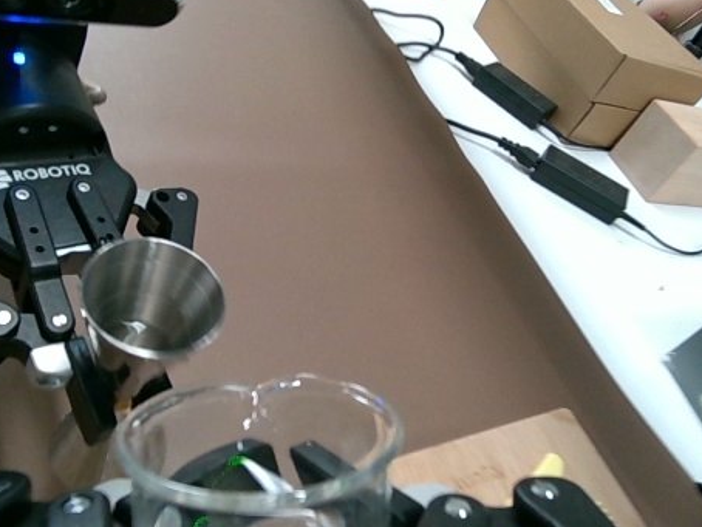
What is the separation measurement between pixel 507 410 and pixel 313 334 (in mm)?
156

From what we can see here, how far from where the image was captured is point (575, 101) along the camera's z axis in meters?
0.766

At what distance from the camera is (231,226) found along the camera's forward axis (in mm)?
477

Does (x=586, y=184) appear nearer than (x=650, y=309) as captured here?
No

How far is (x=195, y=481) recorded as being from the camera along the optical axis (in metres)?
0.124

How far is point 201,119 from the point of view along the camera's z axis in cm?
55.1

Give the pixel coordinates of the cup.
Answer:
(254,493)

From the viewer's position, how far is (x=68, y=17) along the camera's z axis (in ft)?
0.639

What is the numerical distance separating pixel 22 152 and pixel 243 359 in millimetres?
214

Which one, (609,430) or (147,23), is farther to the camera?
(609,430)

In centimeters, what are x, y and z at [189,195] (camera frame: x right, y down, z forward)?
(-7.1, -3.0, 26.0)

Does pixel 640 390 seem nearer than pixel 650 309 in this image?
Yes

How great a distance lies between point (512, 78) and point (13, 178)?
2.345ft

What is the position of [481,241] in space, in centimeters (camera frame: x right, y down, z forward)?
(12.5, -2.1, 58.1)

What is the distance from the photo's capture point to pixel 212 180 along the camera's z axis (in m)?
0.504

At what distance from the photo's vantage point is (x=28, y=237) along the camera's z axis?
0.206m

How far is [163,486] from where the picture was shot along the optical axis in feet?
0.337

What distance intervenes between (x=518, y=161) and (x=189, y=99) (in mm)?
383
